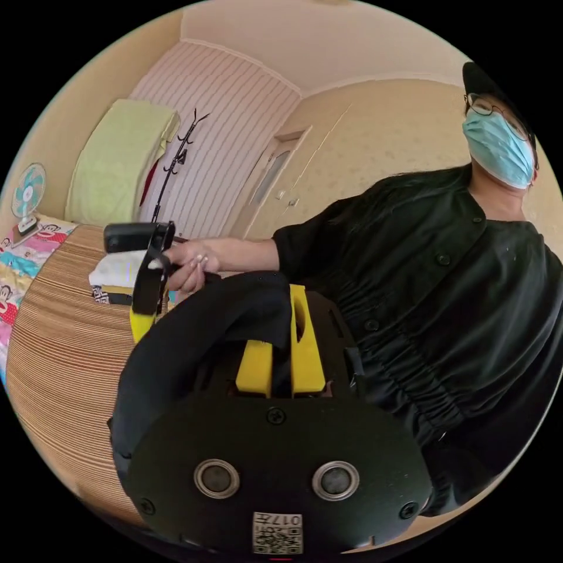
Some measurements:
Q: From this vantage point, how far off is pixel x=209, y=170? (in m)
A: Roughly 1.751 metres.
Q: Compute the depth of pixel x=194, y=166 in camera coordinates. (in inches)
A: It's 62.9 inches away.
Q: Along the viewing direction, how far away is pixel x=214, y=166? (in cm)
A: Approximately 174.8 centimetres.
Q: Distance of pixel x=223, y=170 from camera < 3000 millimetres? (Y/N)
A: Y.
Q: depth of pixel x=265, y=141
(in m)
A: Close to 1.842 metres.
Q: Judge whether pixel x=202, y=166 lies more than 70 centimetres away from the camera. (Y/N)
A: Y.
